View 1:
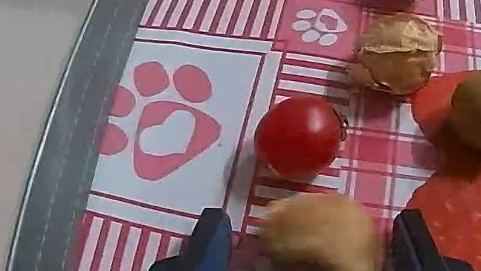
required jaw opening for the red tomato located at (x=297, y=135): 2.3 centimeters
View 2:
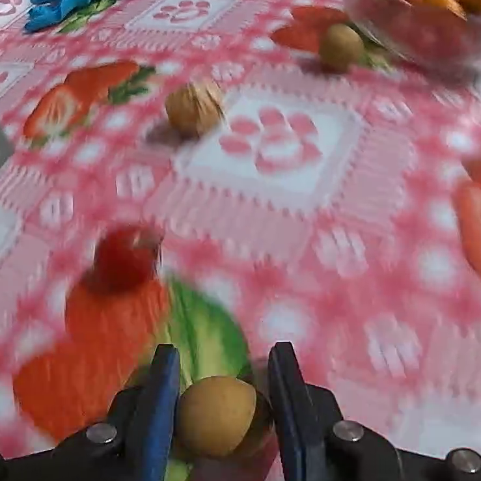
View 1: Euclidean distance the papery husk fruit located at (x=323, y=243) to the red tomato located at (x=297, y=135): 3.1 centimeters
